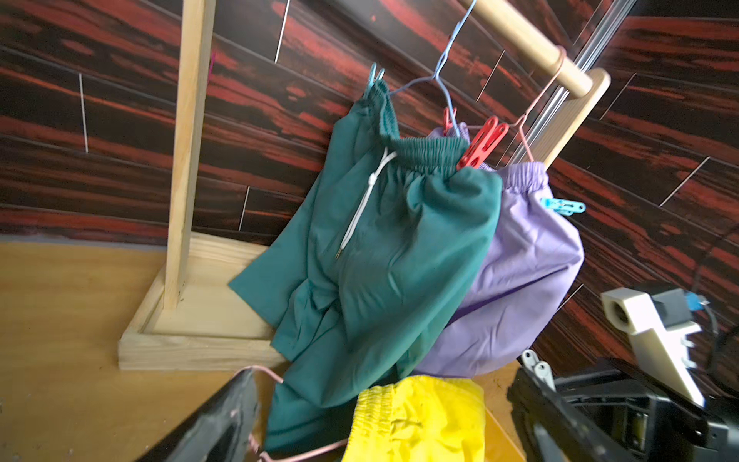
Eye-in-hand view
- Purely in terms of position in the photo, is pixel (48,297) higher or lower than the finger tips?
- higher
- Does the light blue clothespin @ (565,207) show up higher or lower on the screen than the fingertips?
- higher
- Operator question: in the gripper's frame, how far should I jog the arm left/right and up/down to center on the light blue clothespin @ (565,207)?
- right by 24.9 centimeters; down by 3.8 centimeters
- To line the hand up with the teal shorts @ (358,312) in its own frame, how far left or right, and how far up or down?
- left by 2.7 centimeters; down by 15.6 centimeters
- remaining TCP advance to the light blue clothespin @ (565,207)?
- 25.9 centimeters
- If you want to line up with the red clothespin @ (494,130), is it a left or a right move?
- right
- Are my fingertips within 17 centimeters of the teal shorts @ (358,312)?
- nope
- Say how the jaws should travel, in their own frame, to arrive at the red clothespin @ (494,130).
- right by 11.2 centimeters; up by 5.8 centimeters; forward by 20.4 centimeters
